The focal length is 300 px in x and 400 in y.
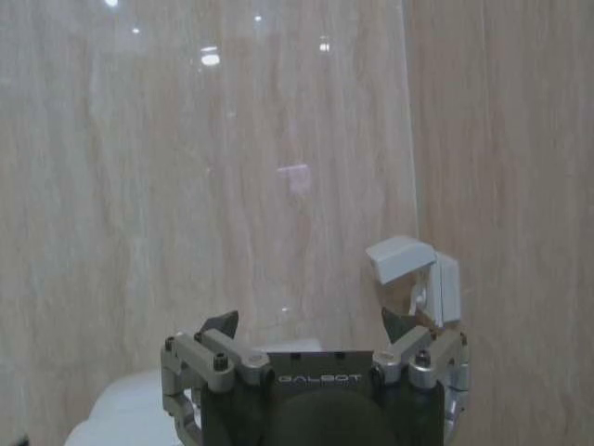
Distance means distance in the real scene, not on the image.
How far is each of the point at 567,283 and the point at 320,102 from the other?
1.638 ft

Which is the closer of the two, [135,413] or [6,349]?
[135,413]

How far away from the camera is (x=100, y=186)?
649 mm

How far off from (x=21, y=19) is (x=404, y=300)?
952 millimetres

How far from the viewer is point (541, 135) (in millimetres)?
362

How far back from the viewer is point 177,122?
662mm

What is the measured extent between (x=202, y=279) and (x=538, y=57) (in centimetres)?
64.5

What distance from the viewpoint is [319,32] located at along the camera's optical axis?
678mm

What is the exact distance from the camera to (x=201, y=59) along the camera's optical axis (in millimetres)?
664

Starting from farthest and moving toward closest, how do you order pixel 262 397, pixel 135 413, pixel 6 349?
pixel 6 349 > pixel 135 413 > pixel 262 397

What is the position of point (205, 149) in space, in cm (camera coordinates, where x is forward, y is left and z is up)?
(66.8, 20.8, 12.9)

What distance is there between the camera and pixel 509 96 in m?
0.405

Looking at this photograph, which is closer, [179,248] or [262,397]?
[262,397]

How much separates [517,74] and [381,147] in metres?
0.311

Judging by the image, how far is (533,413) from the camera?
1.377 feet

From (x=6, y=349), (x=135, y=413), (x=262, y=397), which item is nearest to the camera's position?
(x=262, y=397)

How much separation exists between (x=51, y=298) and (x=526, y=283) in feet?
2.870

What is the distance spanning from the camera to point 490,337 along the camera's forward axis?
0.495m

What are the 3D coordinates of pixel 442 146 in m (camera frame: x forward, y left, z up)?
(0.580, -0.279, 0.116)

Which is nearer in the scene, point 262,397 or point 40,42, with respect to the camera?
point 262,397

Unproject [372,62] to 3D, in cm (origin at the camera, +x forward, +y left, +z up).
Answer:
(68.2, -16.8, 27.9)

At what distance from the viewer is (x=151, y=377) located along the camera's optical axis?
0.578 meters

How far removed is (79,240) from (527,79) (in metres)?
0.826
